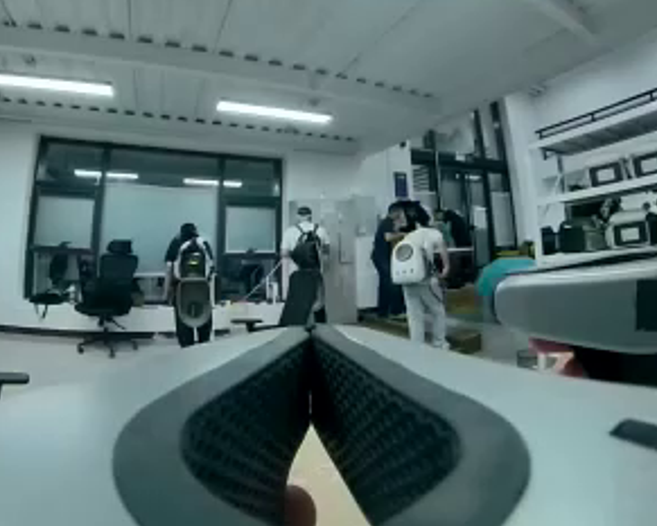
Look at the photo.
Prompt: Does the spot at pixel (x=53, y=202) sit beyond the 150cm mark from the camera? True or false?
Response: True

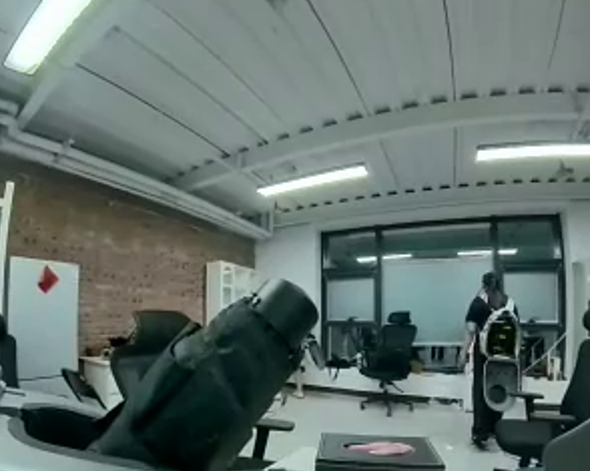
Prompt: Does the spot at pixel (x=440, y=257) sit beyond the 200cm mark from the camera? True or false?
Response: True

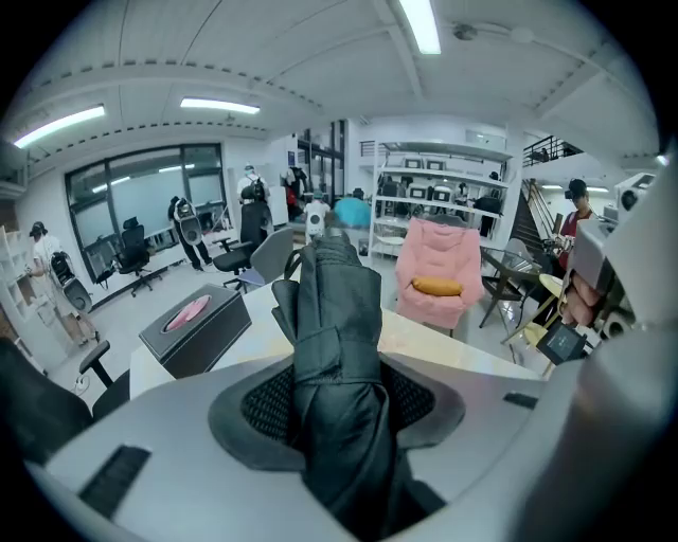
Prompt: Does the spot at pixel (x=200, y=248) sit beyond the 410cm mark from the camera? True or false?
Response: False

